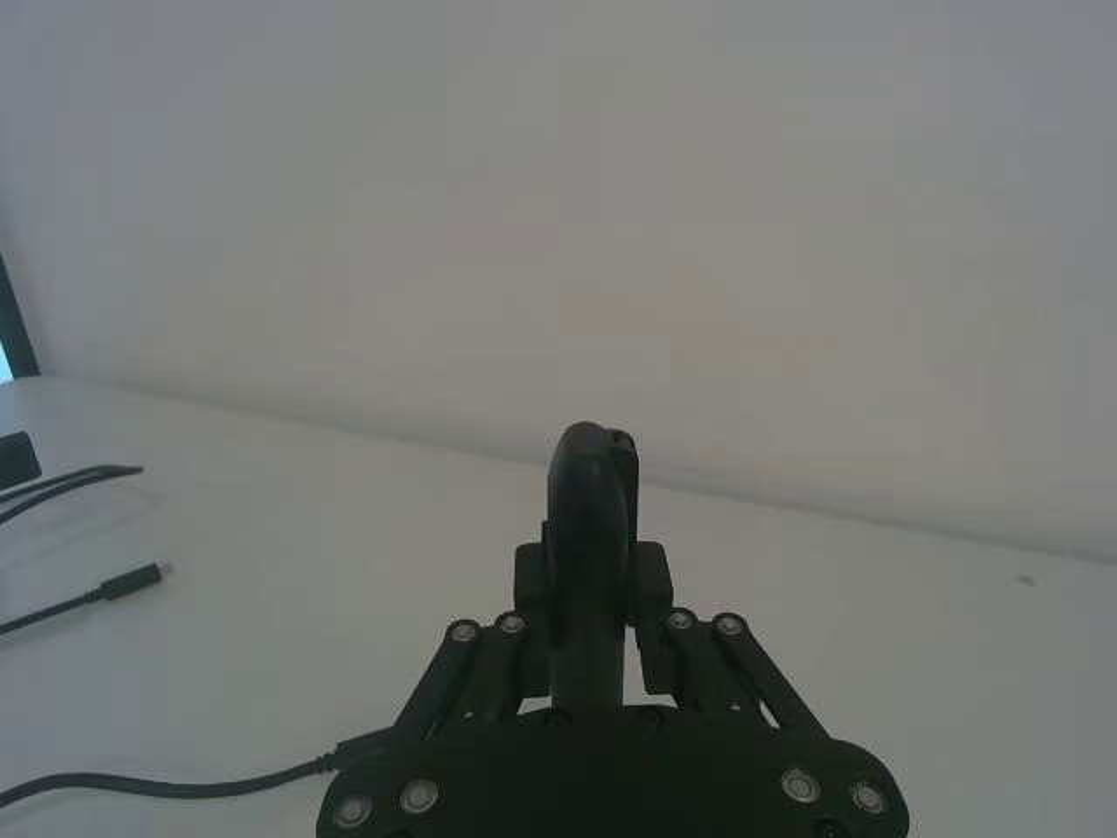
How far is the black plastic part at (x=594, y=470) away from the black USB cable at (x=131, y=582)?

About 35.6 cm.

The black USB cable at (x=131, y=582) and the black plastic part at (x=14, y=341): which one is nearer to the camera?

The black USB cable.

